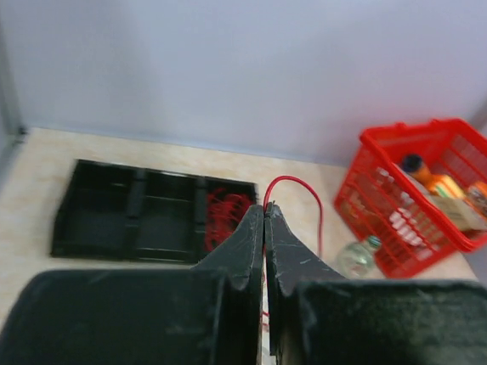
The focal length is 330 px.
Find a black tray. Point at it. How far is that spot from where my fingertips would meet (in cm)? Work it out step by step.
Where the fingertips would meet: at (265, 213), depth ≈ 14.9 cm
Black tray: at (101, 222), depth ≈ 63.3 cm
Forward = object depth − fingertip depth = 63.3 − 14.9 = 48.4 cm
Right of the fingertips ≈ -31.2 cm
Down from the fingertips ≈ 8.2 cm
Total distance = √(forward² + right² + down²) = √(48.4² + (-31.2)² + 8.2²) = 58.2 cm
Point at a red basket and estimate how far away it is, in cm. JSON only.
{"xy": [379, 203], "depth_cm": 73.3}
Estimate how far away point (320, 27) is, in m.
0.711
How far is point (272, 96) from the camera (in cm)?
81.7
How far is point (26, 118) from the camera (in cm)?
74.8
